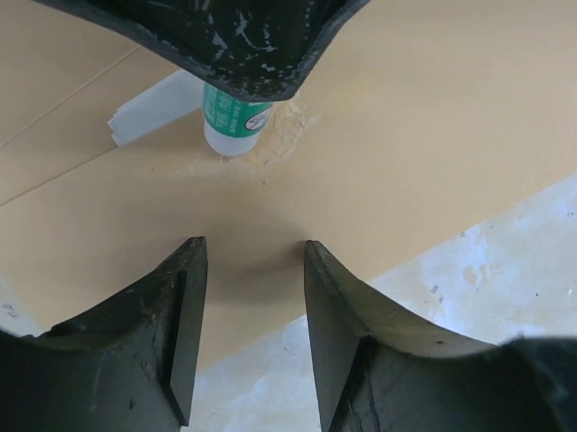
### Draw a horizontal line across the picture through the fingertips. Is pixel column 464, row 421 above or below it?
Below.

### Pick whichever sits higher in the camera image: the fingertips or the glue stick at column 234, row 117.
The glue stick at column 234, row 117.

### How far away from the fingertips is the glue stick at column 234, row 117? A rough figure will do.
5 centimeters.

